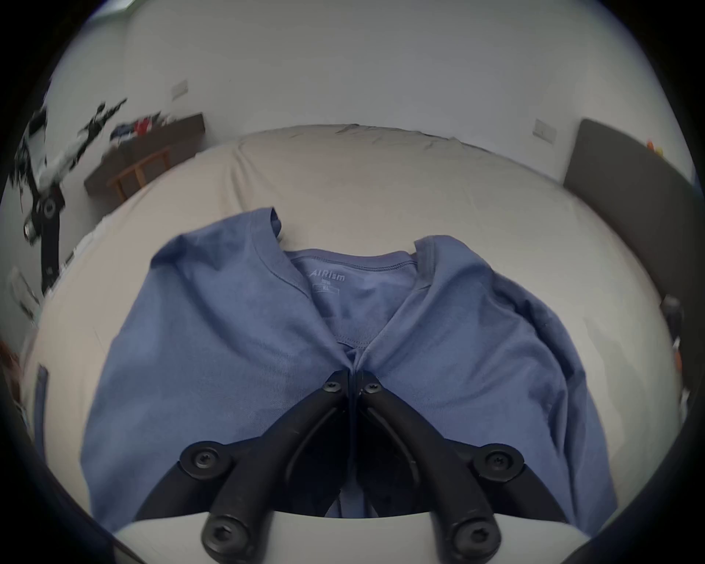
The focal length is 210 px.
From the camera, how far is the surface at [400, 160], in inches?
The depth is 16.1in.
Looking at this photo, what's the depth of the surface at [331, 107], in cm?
Estimated at 79.7cm.
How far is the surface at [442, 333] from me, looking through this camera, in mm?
I'd say 126mm.
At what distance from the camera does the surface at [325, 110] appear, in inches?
Somewhere near 32.0in.
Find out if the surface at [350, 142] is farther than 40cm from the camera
yes
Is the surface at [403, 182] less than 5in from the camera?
no
